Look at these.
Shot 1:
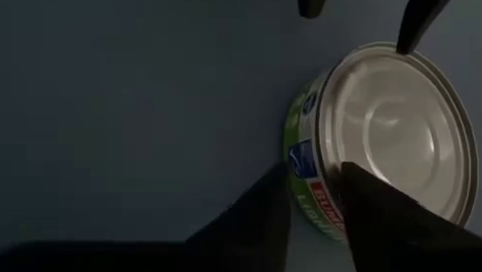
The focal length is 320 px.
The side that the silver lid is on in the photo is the right.
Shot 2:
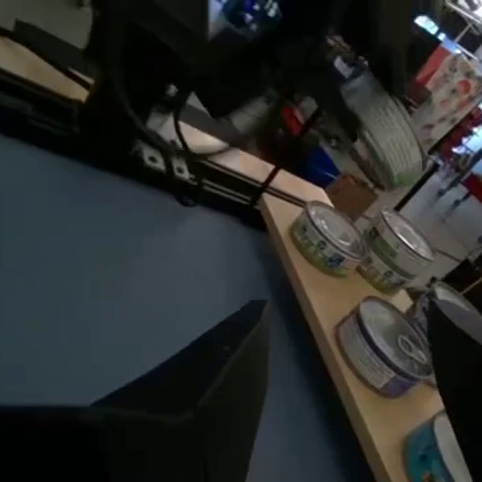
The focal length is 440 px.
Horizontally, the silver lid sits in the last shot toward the right.
